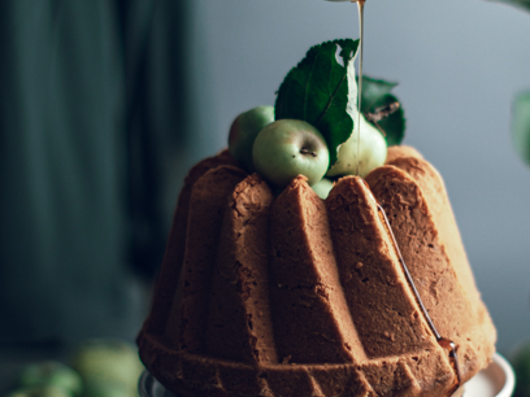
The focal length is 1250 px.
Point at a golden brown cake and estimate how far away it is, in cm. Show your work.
Position in the image: (316, 297)
Opposite edges: (155, 297), (479, 297)
Size in pixels = 479 - 155 = 324 px
Actual size ≈ 19.1 cm
Distance from the camera = focal length * actual size / size in pixels = 1250 * 19.1 / 324 = 73.7 cm
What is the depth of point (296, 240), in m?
0.73
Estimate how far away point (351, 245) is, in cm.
73.6
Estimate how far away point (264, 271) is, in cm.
74.0
